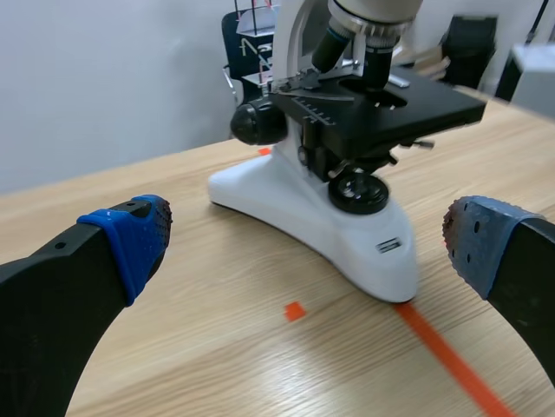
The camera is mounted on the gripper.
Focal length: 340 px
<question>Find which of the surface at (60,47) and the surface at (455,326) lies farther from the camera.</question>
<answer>Looks like the surface at (60,47).</answer>
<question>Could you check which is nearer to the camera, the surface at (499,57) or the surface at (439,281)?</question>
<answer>Looks like the surface at (439,281).</answer>
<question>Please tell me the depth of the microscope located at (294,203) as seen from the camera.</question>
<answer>About 15.1in from the camera.</answer>
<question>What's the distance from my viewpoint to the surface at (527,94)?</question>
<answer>I'd say 69.7in.</answer>
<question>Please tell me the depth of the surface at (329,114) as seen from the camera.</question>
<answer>Its depth is about 10.3in.</answer>
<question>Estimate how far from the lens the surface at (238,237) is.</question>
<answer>Estimated at 16.9in.</answer>
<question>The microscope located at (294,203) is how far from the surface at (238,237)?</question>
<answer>3.6in</answer>
